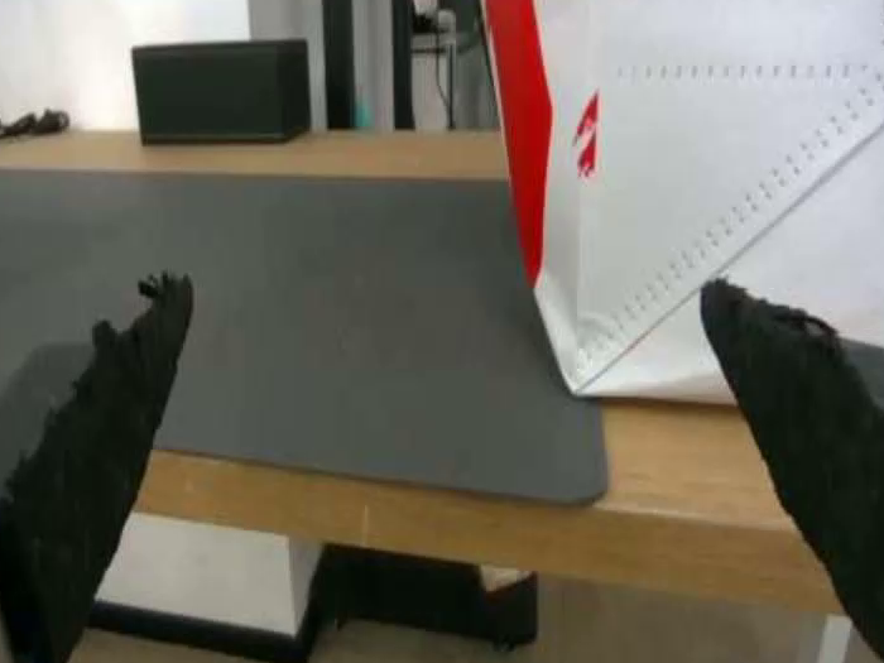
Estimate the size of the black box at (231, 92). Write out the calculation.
Physical size: about 22.4 cm
Edge pixels: (136, 96), (308, 89)
Apparent size = sqrt((308 - 136)^2 + (96 - 89)^2) = 172 px
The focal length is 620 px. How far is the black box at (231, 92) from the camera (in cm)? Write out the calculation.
Distance = focal length * physical size / apparent size = 620 * 22.4 / 172 = 80.7 cm
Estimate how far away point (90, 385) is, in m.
0.093
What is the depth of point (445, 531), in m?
0.220
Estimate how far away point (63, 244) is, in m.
0.487
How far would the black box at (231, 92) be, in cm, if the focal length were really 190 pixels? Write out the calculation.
Distance = focal length * physical size / apparent size = 190 * 22.4 / 172 = 24.7 cm
